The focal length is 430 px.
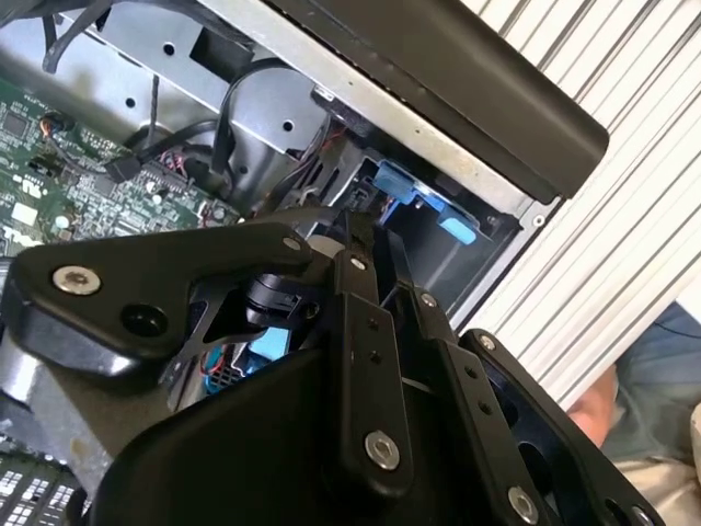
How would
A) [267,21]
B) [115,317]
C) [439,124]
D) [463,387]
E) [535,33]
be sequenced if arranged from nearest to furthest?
[115,317] → [463,387] → [267,21] → [439,124] → [535,33]

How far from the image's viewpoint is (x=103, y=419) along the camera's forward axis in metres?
0.060

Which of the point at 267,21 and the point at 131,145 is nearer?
the point at 267,21

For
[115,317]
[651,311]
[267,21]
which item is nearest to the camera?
[115,317]

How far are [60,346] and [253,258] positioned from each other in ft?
0.142

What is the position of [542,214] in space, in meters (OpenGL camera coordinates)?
(0.077, 0.019, -0.171)

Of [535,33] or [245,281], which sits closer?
[245,281]

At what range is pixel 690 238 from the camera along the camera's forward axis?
381 mm

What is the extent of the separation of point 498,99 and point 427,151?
0.097 ft

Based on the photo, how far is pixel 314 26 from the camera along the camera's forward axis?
0.134 metres

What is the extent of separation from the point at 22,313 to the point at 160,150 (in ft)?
0.773

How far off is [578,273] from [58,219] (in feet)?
1.337

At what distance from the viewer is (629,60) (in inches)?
12.38

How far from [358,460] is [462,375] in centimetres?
3.7

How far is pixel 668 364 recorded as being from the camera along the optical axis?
2.324ft

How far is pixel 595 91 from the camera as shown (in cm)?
32.0

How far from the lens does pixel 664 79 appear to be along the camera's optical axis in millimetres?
322

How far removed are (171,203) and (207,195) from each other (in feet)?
0.082

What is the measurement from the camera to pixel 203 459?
0.058 m

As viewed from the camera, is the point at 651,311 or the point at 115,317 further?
the point at 651,311

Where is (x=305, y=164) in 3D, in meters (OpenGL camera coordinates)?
(-0.022, 0.049, -0.220)

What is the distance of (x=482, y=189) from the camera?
0.163m

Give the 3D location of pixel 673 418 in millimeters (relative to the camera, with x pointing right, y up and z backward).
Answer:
(514, -247, -680)
